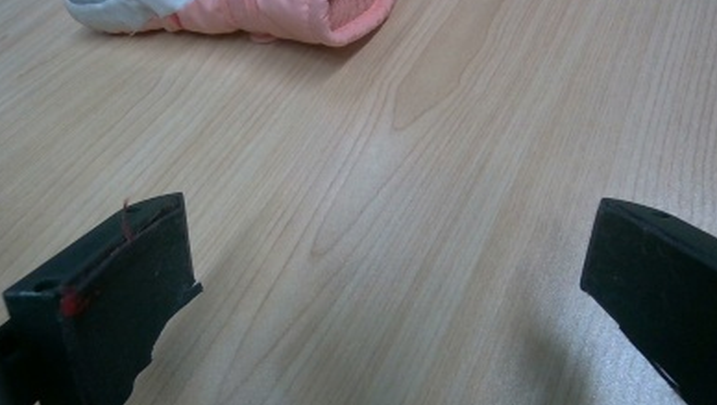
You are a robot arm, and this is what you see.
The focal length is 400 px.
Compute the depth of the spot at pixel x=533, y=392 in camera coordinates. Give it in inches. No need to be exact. 4 in
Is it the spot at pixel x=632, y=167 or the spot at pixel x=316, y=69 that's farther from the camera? The spot at pixel x=316, y=69
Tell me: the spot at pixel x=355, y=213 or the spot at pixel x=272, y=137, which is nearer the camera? The spot at pixel x=355, y=213
